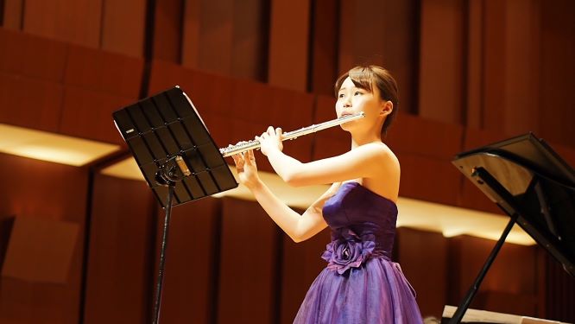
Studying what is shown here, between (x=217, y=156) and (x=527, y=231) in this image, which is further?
(x=527, y=231)

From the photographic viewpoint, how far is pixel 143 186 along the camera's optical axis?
36.0 feet

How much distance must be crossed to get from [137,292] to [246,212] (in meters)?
1.12

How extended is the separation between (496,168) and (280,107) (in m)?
4.41

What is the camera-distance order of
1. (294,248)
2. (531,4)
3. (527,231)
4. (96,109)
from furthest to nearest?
1. (531,4)
2. (294,248)
3. (96,109)
4. (527,231)

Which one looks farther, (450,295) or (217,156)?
(450,295)

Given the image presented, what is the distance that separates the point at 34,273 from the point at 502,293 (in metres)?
4.25

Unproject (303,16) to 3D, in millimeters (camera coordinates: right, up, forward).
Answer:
(107, 972, 12141)

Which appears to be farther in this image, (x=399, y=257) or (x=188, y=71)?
(x=399, y=257)

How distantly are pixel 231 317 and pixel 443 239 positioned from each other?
2.45 meters

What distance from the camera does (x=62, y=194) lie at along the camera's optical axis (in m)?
10.4

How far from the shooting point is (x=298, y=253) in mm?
11875

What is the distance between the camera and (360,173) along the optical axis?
5.46 meters

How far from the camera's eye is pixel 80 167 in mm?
10562

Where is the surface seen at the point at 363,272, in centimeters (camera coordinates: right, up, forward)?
(22, -33, 534)

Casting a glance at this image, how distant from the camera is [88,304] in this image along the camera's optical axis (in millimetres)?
10297

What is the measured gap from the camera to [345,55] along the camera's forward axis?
12.8 meters

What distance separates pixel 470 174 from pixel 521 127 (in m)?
7.28

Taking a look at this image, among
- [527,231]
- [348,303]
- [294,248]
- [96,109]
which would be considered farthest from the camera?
[294,248]

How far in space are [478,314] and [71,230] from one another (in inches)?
152

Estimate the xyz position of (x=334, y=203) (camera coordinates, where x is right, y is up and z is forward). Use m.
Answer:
(0.14, -0.13, 5.53)

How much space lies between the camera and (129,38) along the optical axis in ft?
36.2

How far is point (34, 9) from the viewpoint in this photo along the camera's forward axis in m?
10.5
